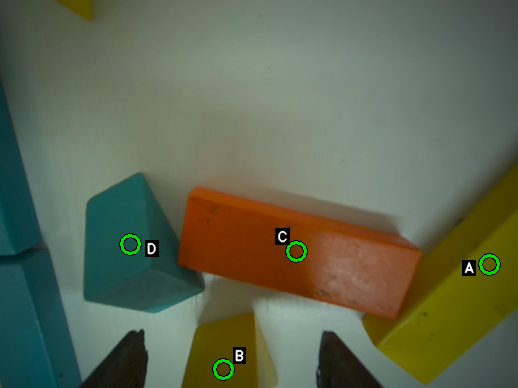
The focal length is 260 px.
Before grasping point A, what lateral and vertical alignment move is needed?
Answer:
Right: 3.6 inches, up: 1.0 inches.
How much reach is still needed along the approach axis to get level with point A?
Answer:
0.4 inches.
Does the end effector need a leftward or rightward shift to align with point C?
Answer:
Right.
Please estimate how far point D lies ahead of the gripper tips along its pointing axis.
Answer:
0.6 inches.
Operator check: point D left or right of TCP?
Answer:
Left.
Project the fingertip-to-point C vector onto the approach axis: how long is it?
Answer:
0.6 inches.
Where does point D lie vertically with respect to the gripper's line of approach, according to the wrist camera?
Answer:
Up: 1.3 inches.
